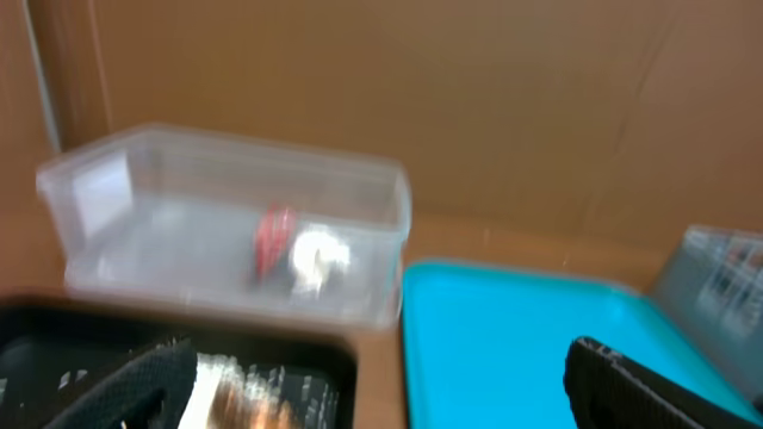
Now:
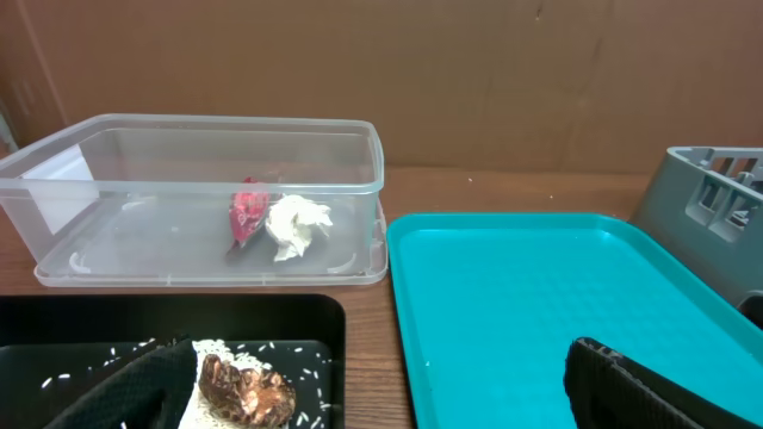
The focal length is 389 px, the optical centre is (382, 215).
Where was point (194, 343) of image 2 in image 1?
[204, 364]
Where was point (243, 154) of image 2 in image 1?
[274, 182]
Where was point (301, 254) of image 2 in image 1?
[317, 289]
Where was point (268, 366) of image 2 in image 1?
[275, 399]
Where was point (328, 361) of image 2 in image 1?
[334, 403]
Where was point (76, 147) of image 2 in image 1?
[123, 158]
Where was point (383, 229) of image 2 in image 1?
[399, 273]
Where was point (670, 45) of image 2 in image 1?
[694, 131]
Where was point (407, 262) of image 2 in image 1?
[418, 310]
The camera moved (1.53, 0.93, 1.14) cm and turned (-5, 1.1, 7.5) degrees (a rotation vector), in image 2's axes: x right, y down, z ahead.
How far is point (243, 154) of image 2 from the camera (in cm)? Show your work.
Same point in image 1: (274, 182)
Lens distortion: small
Corrected for the turn = (274, 182) rotated by (5, -1.1, -7.5) degrees = (259, 162)
Parallax in x = 259 - 243 = 16 px
Pixels from centre = 259 - 382 = -123 px
Depth = (focal length * move right - pixels from centre * move ahead) / parallax = (389 * 1.53 - (-123) * 1.14) / 16 = (595.17 - (-140.22)) / 16 = 735.39 / 16 = 46.0 cm
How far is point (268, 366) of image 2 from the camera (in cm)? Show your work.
Same point in image 1: (275, 399)
Lens distortion: small
Corrected for the turn = (275, 399) rotated by (5, -1.1, -7.5) degrees = (293, 372)
Parallax in x = 293 - 268 = 25 px
Pixels from centre = 293 - 382 = -89 px
Depth = (focal length * move right - pixels from centre * move ahead) / parallax = (389 * 1.53 - (-89) * 1.14) / 25 = (595.17 - (-101.46)) / 25 = 696.63 / 25 = 27.9 cm
